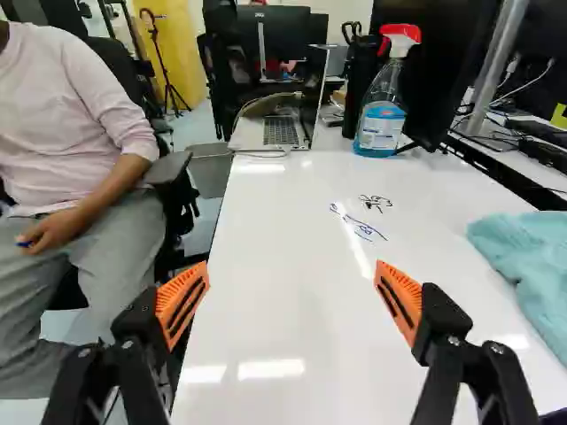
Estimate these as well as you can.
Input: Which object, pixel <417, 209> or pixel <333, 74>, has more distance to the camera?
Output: Pixel <333, 74>
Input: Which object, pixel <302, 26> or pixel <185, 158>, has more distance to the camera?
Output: Pixel <302, 26>
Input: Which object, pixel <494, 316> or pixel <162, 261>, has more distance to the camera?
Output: Pixel <162, 261>
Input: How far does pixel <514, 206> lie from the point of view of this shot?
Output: About 39.4 centimetres
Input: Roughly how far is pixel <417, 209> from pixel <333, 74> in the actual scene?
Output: About 180.8 centimetres
